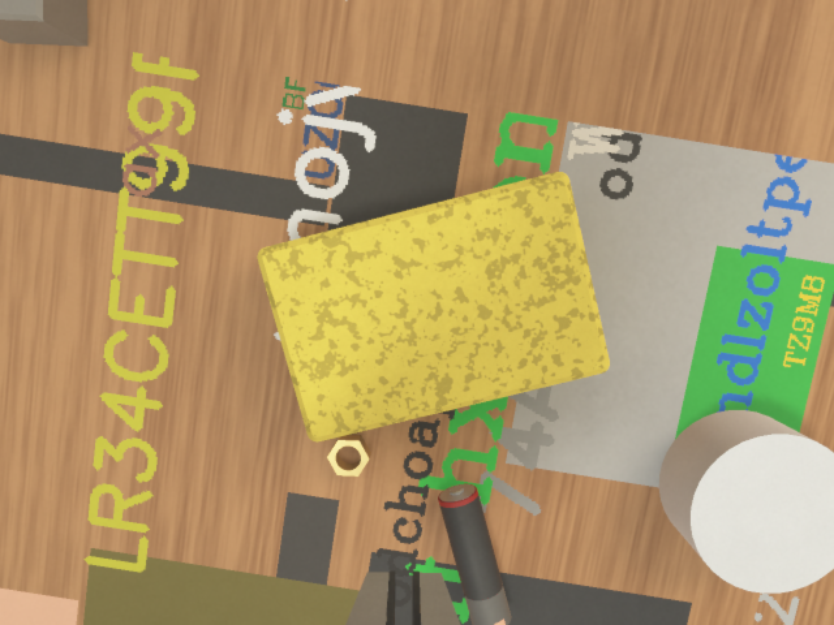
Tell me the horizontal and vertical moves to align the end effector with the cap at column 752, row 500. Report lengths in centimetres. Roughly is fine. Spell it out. Right: eleven centimetres, up: zero centimetres
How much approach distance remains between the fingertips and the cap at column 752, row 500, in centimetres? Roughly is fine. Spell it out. Four centimetres
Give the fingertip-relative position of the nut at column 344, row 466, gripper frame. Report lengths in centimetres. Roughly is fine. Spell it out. Left: two centimetres, up: one centimetre, forward: seven centimetres
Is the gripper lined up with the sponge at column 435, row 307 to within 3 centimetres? No
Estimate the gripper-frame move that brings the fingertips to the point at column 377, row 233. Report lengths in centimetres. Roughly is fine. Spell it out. Left: one centimetre, up: nine centimetres, forward: three centimetres
